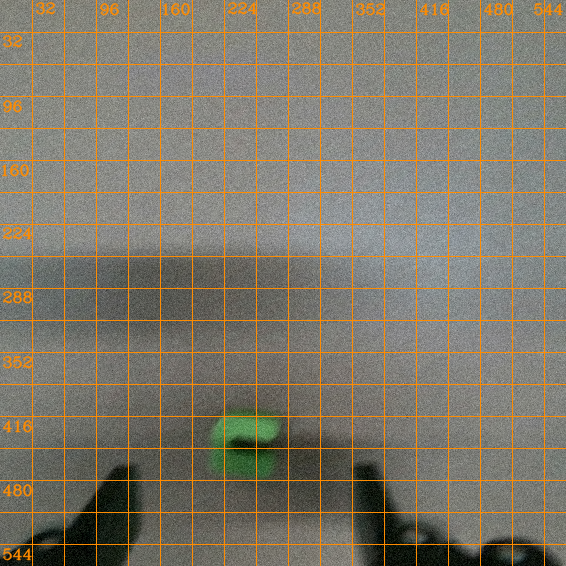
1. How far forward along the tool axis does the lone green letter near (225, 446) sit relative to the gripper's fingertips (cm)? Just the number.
1.3
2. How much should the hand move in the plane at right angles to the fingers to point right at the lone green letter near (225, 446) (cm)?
left by 0.8 and up by 0.7
